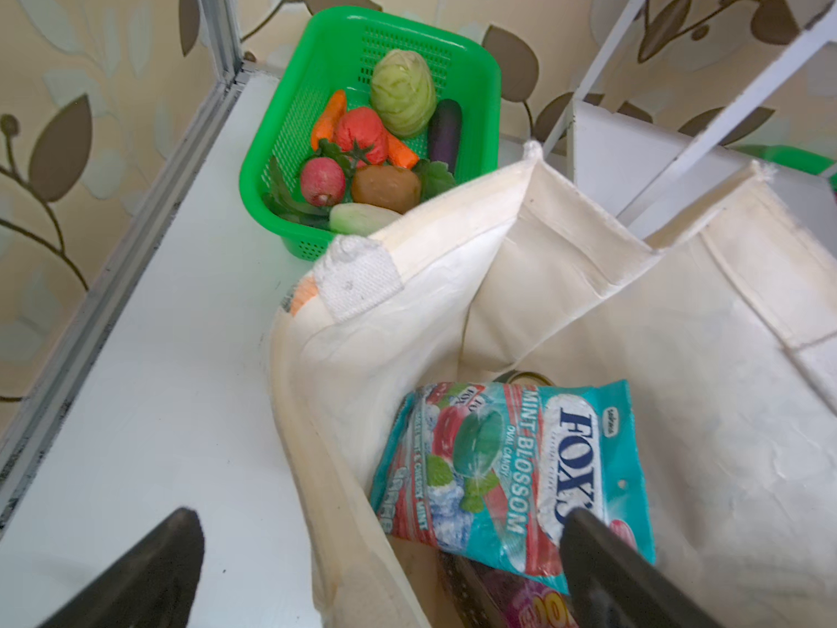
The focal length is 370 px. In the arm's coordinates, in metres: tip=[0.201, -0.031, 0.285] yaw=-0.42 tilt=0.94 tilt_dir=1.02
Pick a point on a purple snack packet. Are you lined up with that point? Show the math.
Purple snack packet: pixel (537, 615)
Going straight down, the gripper lands at: (358, 530)
Error right in the image ≈ 0.110 m
Error up in the image ≈ -0.042 m
Image right, in the arm's axes = (cos(yaw), sin(yaw)) = (cos(-0.42), sin(-0.42)) = (0.913, -0.408)
Image up, in the arm's axes = (-sin(yaw), cos(yaw)) = (0.408, 0.913)
Move = error right × image right + error up × image up = 0.110 × (0.913, -0.408) + (-0.042) × (0.408, 0.913) = (0.083, -0.083) m
New position = tip + move = (0.201, -0.031) + (0.083, -0.083) = (0.284, -0.114) m
Distance to move = √(0.083² + (-0.083)²) = 0.117 m
Lined up (within 0.02 m)? 0.117 ≥ 0.02, so no
